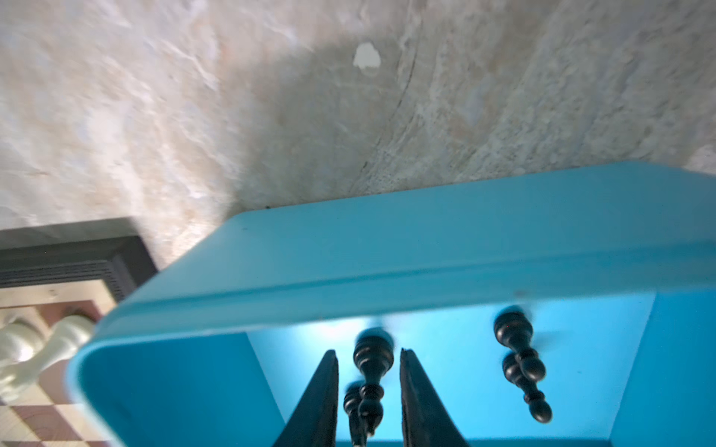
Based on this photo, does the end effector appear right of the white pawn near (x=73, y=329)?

yes

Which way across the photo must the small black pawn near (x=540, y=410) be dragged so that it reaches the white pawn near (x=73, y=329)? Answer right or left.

left

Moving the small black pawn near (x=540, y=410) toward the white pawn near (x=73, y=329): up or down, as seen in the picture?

up

